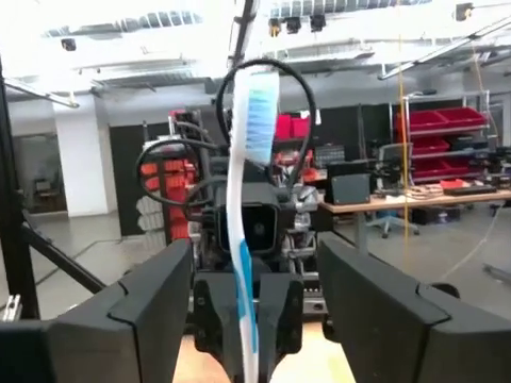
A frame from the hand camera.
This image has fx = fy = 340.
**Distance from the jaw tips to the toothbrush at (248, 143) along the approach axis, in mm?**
Around 37 mm

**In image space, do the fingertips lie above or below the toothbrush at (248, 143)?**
Below

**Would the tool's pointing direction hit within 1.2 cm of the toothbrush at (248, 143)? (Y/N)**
N

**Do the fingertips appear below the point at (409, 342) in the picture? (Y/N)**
N

